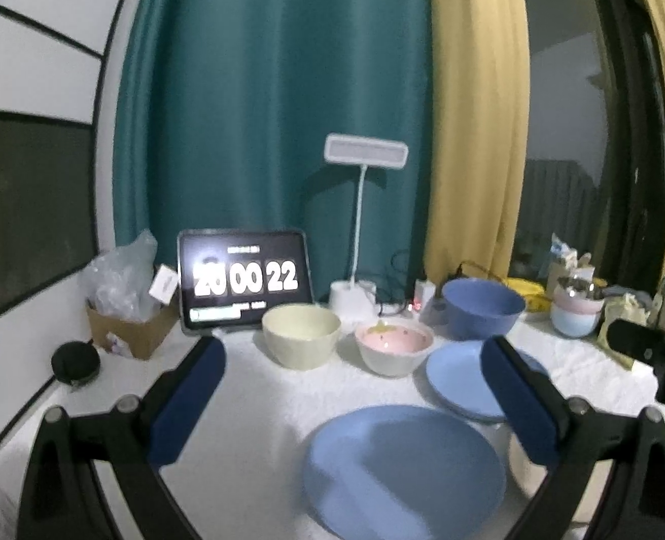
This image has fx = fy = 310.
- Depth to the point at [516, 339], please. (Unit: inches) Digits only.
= 20.6
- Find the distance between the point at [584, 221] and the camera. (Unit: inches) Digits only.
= 43.4
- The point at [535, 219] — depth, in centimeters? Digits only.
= 105.6
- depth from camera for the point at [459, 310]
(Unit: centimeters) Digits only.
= 49.0
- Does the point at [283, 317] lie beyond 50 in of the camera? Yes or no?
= No.
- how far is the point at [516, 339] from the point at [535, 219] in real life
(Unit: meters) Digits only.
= 0.781
